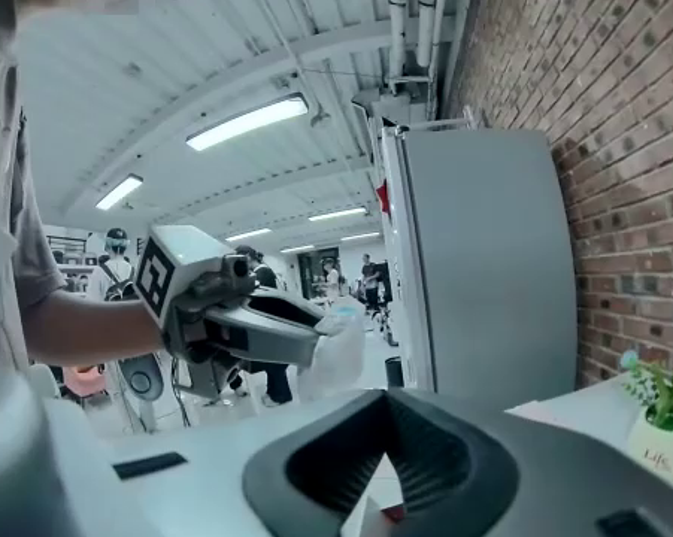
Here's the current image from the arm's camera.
<question>At what distance from the camera does point 533,333 appear? In inches, please.</question>
<answer>18.9</answer>
<question>Out of point 297,124 and point 385,336, which one is the farther away?</question>
<answer>point 385,336</answer>
<question>Which is farther away in this picture, point 523,103 or point 569,218?</question>
<answer>point 523,103</answer>
<question>In this picture, how far from the camera is point 509,203? In inches, please.</question>
<answer>20.2</answer>
<question>Estimate the distance between the camera and point 258,121. In inches, please.</question>
<answer>68.7</answer>
